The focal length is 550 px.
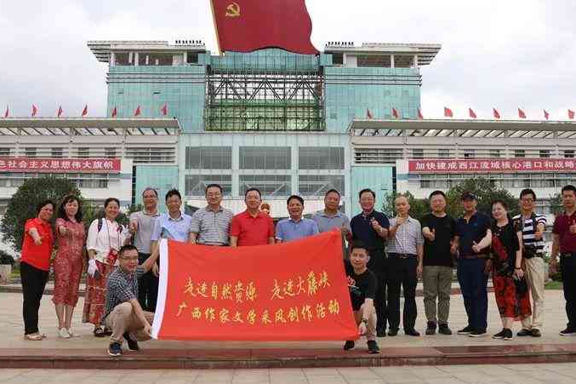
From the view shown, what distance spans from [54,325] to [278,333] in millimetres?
4047

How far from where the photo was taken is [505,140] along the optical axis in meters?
49.8

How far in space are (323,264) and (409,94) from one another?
2174 inches

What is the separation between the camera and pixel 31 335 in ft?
20.3

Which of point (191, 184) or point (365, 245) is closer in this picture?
point (365, 245)

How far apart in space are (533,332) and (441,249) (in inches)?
54.0

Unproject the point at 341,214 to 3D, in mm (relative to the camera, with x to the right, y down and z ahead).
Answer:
(631, 269, 6490)

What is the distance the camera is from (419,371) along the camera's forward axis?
183 inches

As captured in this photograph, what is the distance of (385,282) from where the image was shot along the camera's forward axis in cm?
647

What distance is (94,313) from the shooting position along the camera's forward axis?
6.41 meters

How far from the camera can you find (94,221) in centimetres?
655

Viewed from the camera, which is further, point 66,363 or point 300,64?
point 300,64

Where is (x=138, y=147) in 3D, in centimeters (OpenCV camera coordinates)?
(-1336, -396, 4978)

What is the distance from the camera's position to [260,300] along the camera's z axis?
17.7 ft

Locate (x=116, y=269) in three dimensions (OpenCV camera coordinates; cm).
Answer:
(-167, 76, 549)

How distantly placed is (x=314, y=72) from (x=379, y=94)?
290 inches

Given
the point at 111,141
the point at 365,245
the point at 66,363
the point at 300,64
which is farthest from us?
the point at 300,64

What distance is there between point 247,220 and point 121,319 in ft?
5.56

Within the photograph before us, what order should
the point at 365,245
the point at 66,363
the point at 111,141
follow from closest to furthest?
the point at 66,363 → the point at 365,245 → the point at 111,141

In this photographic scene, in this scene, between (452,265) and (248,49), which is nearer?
(452,265)

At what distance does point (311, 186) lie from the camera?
155 feet

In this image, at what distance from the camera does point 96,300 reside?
638 centimetres

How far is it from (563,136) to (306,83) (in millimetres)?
25719
